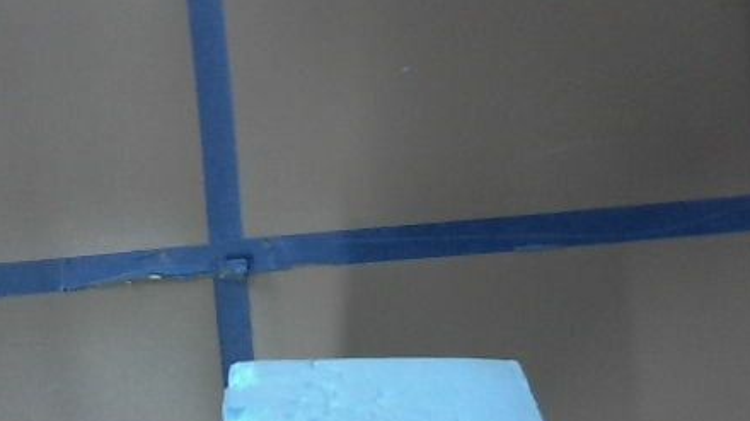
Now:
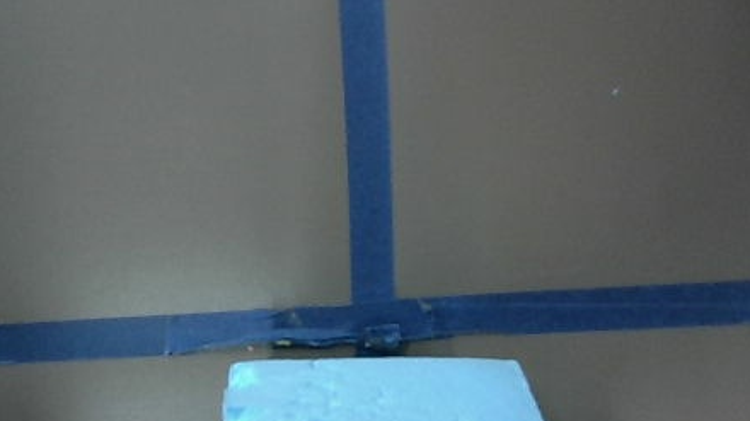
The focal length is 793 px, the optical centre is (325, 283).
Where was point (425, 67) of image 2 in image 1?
[259, 51]
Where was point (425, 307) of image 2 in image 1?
[268, 244]
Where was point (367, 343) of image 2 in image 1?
[221, 275]
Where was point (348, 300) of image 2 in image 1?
[205, 241]
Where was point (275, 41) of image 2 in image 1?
[139, 33]
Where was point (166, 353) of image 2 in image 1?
[59, 290]
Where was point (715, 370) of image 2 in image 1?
[498, 288]
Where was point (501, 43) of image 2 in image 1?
[318, 31]
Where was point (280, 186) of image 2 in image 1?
[148, 150]
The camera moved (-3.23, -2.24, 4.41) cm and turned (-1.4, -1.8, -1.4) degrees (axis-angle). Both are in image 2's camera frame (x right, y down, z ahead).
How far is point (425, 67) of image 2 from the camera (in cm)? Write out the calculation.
In image 1: (259, 51)
Lens distortion: small
Corrected for the turn = (259, 51) rotated by (1.4, 1.8, 1.4) degrees = (290, 29)
Shift in x = 290 − 425 = -135 px
Pixels from centre = 290 − 325 = -35 px
Depth = (focal length × move right − pixels from centre × move ahead) / shift = (793 × (-3.23) − (-35) × 4.41) / (-135) = (-2561.39 − (-154.35)) / (-135) = -2407.04 / (-135) = 17.8 cm
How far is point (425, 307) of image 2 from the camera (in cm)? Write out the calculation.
In image 1: (268, 244)
Lens distortion: small
Corrected for the turn = (268, 244) rotated by (1.4, 1.8, 1.4) degrees = (294, 224)
Shift in x = 294 − 425 = -131 px
Pixels from centre = 294 − 325 = -31 px
Depth = (focal length × move right − pixels from centre × move ahead) / shift = (793 × (-3.23) − (-31) × 4.41) / (-131) = (-2561.39 − (-136.71)) / (-131) = -2424.68 / (-131) = 18.5 cm
